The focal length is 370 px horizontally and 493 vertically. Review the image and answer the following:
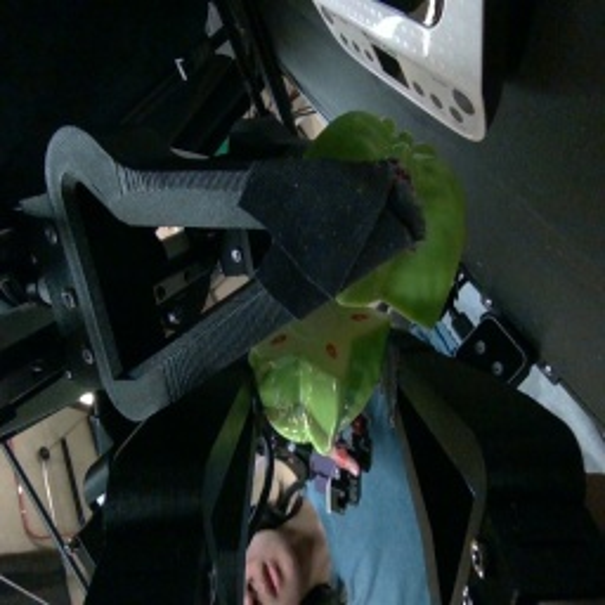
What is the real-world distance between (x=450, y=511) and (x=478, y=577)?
0.027 metres

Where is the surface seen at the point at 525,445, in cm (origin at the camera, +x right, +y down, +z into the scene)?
(4.4, 2.1, 7.3)

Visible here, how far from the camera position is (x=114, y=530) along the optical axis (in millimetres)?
71

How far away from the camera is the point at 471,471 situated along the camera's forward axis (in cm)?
7.7

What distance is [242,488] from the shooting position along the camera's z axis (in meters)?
0.110

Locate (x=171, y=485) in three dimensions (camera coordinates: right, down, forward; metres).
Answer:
(-0.026, 0.027, 0.071)

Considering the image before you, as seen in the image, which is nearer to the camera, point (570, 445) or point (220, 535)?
point (570, 445)

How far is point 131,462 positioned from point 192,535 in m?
0.017

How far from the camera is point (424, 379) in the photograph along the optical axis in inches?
3.84

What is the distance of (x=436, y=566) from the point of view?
0.101 metres

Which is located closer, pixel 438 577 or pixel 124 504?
pixel 124 504

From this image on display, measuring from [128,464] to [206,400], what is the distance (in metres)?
0.024

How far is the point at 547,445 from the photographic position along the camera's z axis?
0.072 m

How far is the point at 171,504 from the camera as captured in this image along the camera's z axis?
2.78 inches

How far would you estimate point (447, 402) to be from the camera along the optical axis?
86 mm

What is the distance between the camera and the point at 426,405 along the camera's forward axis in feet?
0.318

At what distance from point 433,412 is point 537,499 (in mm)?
26

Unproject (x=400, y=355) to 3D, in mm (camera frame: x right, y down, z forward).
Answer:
(29, 12, 114)

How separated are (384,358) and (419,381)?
2.9cm
